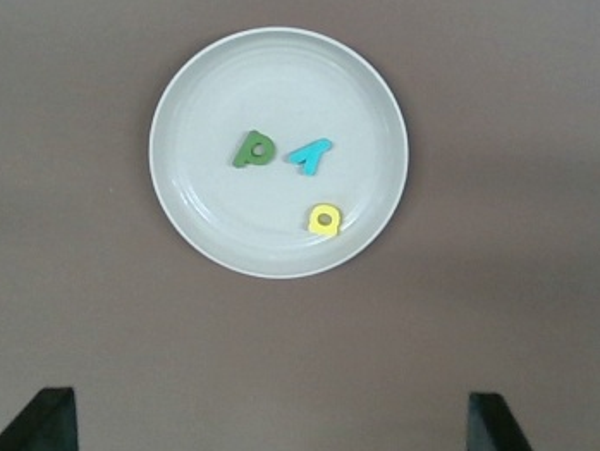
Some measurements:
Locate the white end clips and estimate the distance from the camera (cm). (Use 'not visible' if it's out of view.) not visible
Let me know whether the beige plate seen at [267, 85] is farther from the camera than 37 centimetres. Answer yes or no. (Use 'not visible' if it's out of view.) Yes
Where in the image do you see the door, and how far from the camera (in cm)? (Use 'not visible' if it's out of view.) not visible
